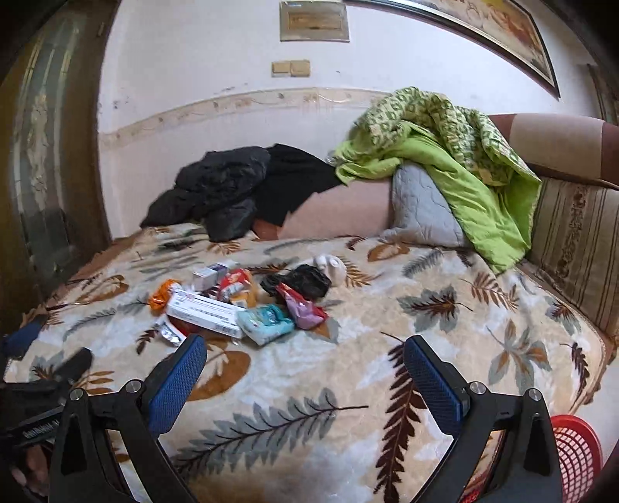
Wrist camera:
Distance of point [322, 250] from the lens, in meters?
0.636 m
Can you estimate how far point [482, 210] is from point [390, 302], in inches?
19.5 in
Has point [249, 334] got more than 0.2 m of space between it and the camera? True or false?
True
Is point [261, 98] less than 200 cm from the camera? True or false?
True
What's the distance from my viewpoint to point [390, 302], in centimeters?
39.7 cm
